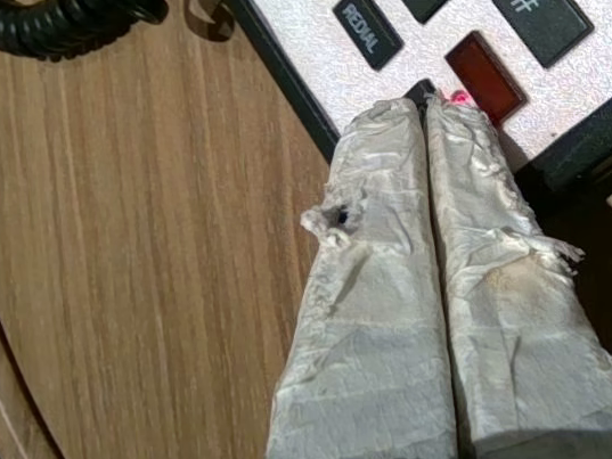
Tell me whether the red key at [486, 76] is closer to the camera than the spot at pixel [221, 420]. Answer: Yes.
Tell me whether the spot at pixel [383, 345] is closer to the camera than the spot at pixel [380, 23]. Answer: Yes.
Tell me whether the spot at pixel [104, 239] is closer to the camera than the spot at pixel [293, 37]. Answer: No.
Tell me whether the spot at pixel [202, 347] is closer to the camera than the spot at pixel [464, 447]. Answer: No.
Based on this photo, what's the distance between the red key at [486, 76] and the spot at pixel [464, 447]? Measure in cm. Roughly is fine. Answer in a sentence. Answer: The real-world distance between the red key at [486, 76] and the spot at pixel [464, 447] is approximately 7 cm.
